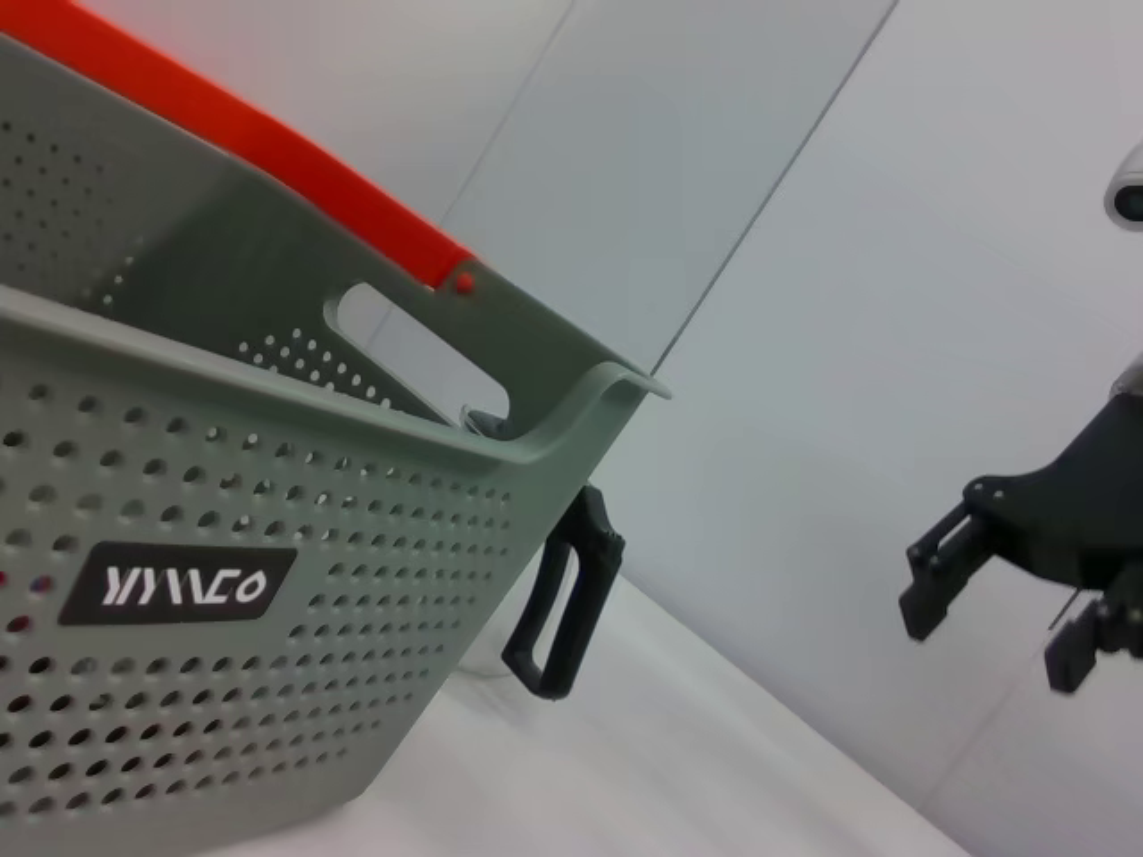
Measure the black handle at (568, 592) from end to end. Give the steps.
Physical size ≈ 10.1 cm
Edges: (530, 689), (603, 503)
Apparent size = sqrt((603 - 530)^2 + (689 - 503)^2) = 200 px
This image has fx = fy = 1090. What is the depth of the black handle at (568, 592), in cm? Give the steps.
Depth = focal length * physical size / apparent size = 1090 * 10.1 / 200 = 55.0 cm
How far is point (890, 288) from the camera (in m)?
0.903
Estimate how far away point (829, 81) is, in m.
0.915
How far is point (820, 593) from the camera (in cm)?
91.6
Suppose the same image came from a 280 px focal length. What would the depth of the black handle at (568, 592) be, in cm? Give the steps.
Depth = focal length * physical size / apparent size = 280 * 10.1 / 200 = 14.1 cm
